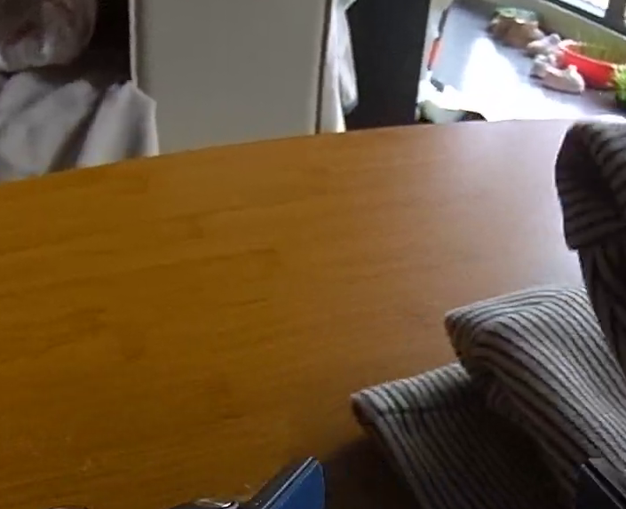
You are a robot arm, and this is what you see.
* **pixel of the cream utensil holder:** no cream utensil holder in this image
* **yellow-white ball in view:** no
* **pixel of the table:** (91, 303)
